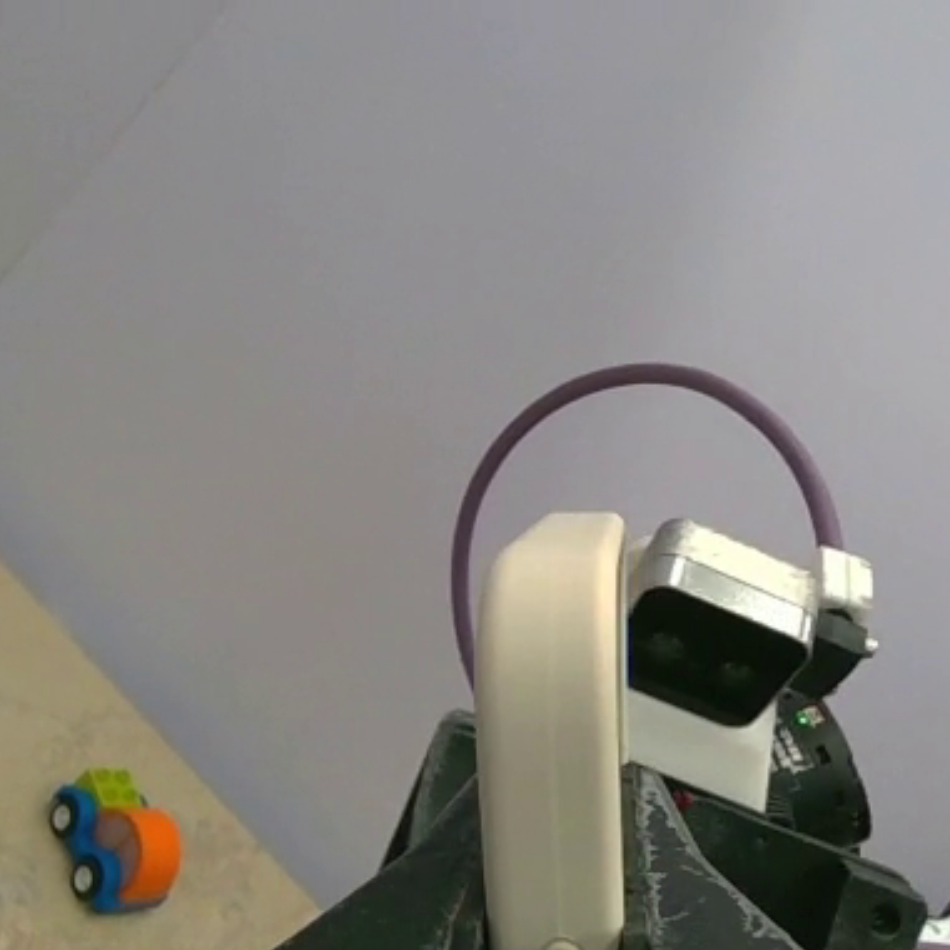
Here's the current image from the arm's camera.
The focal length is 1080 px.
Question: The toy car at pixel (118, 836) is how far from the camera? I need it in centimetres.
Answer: approx. 69.5 cm

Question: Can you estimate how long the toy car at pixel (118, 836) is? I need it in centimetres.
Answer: approx. 10.1 cm

